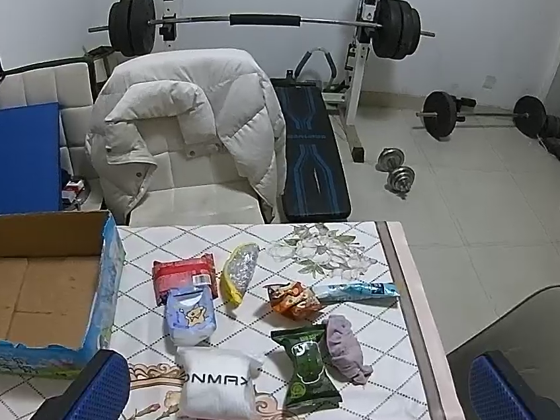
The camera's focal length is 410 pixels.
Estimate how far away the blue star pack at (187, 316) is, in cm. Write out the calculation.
Physical span ≈ 8.1 cm
Edges: (163, 321), (215, 311)
Apparent span = √((215 − 163)² + (321 − 311)²) = 53 px
Distance = focal length × physical span ÷ apparent span = 410 × 8.1 ÷ 53 = 62.7 cm
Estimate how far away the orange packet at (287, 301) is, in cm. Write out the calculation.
Physical span ≈ 7.8 cm
Edges: (268, 301), (319, 301)
Apparent span = 319 − 268 = 51 px
Distance = focal length × physical span ÷ apparent span = 410 × 7.8 ÷ 51 = 62.7 cm
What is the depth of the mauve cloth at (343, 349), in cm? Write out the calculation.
Physical span ≈ 11.4 cm
Edges: (327, 317), (360, 384)
Apparent span = √((360 − 327)² + (384 − 317)²) = 75 px
Distance = focal length × physical span ÷ apparent span = 410 × 11.4 ÷ 75 = 62.3 cm
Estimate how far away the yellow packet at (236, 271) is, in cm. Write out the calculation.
Physical span ≈ 11.3 cm
Edges: (224, 304), (249, 242)
Apparent span = √((249 − 224)² + (304 − 242)²) = 67 px
Distance = focal length × physical span ÷ apparent span = 410 × 11.3 ÷ 67 = 69.1 cm
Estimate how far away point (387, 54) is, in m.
1.87
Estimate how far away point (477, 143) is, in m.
2.42
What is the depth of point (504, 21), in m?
2.13
